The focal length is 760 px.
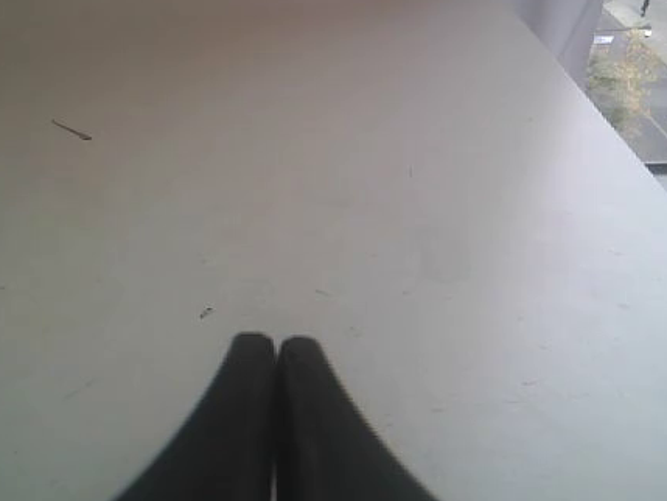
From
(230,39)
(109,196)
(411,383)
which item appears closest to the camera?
(411,383)

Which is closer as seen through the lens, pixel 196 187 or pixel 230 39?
pixel 196 187

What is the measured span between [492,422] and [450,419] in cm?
1.6

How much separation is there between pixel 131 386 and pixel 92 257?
0.09 metres

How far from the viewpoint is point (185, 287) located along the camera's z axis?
36.1 centimetres

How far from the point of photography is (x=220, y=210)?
40.8 centimetres

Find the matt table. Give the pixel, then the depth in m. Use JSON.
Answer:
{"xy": [246, 120], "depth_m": 0.484}

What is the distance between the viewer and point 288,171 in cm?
43.9

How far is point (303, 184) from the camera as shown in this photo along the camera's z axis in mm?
430

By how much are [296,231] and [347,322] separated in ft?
0.23

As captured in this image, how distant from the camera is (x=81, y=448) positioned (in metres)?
0.29

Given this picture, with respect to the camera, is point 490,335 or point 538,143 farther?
point 538,143

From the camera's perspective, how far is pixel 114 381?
1.039 feet

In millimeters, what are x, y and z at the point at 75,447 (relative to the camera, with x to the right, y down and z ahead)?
(-97, 74, 292)

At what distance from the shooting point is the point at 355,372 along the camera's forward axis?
0.33 metres

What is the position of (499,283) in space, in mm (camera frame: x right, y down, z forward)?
(78, 15, 373)

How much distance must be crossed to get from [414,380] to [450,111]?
230 mm

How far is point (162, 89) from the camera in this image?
0.51m
